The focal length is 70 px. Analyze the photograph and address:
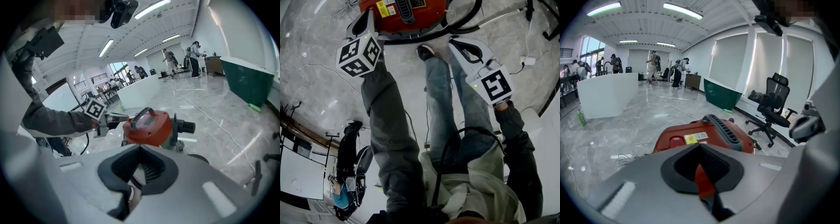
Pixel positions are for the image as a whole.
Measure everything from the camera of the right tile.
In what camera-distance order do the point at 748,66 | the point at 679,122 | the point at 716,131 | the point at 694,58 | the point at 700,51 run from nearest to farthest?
1. the point at 716,131
2. the point at 679,122
3. the point at 748,66
4. the point at 700,51
5. the point at 694,58

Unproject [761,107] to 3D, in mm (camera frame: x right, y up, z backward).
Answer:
(987, 60, -878)

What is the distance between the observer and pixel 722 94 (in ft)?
5.087

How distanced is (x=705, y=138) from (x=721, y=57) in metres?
3.205

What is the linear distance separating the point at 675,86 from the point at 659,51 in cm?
411.9

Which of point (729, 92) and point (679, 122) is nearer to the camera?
point (679, 122)

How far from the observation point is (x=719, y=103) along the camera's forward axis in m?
1.699

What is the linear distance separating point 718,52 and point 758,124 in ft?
9.891

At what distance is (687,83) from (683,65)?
1069 millimetres

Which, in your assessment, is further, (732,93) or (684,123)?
(732,93)

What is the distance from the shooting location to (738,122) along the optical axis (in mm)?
1201

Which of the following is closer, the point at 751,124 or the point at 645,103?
the point at 645,103

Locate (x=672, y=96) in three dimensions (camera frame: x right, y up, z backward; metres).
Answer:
(-0.761, 0.425, -1.765)

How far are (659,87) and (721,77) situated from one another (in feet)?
8.614

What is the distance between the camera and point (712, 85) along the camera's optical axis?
5.475ft

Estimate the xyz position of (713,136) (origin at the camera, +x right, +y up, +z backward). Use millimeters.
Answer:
(37, -65, -171)

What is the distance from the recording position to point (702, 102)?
1.828m

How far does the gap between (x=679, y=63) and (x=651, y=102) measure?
2195 mm

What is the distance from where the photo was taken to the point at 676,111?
1.112 meters

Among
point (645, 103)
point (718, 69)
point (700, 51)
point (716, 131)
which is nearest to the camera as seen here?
point (716, 131)

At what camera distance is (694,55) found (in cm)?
344.2

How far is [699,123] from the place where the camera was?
209 millimetres

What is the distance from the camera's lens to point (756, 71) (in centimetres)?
141.2
